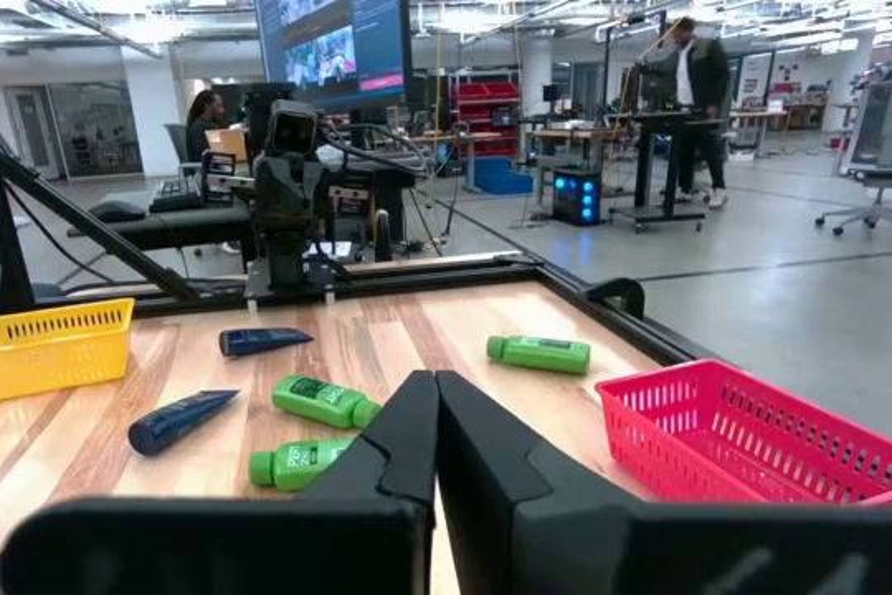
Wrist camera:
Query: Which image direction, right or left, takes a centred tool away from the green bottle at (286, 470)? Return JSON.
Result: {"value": "right"}
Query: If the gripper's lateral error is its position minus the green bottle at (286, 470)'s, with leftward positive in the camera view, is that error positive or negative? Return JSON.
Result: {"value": "negative"}
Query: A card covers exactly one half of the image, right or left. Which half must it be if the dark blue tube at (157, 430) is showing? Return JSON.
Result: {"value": "right"}
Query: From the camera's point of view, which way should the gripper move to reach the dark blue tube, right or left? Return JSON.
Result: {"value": "left"}
